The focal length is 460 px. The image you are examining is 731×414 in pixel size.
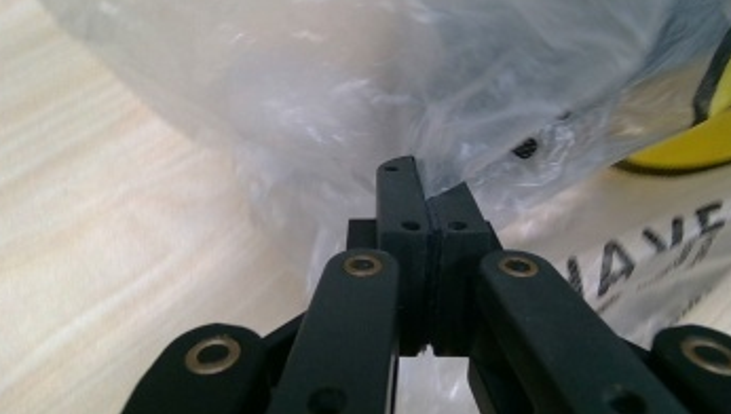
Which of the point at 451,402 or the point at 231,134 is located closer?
the point at 451,402

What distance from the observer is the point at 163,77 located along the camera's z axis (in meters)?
0.190

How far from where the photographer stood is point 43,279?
16.3 centimetres

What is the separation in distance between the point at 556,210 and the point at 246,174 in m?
0.120

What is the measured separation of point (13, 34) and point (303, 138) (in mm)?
131

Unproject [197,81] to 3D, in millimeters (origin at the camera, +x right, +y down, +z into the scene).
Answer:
(-69, -52, 190)

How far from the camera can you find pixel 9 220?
16.9cm

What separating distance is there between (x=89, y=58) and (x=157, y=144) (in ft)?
0.168

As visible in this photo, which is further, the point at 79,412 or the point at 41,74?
the point at 41,74

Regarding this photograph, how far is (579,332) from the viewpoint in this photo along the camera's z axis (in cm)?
6.0

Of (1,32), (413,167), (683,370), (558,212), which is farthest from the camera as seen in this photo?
(1,32)

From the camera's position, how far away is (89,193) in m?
0.174

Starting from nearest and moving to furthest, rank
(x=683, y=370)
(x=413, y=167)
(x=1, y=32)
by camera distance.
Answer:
(x=683, y=370), (x=413, y=167), (x=1, y=32)

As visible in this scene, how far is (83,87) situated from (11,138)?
0.105 ft

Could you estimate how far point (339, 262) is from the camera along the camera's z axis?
0.078 m

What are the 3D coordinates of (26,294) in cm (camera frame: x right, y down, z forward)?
(-11.6, 3.0, 16.1)

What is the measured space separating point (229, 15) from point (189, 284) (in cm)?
11.4

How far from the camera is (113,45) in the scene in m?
0.194

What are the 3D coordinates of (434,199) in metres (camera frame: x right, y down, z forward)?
(0.015, -0.002, 0.099)

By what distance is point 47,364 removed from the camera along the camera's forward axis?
0.154 meters

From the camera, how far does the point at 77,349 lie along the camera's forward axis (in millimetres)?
156

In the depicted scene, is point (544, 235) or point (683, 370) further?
point (544, 235)

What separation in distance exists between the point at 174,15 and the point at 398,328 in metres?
0.185
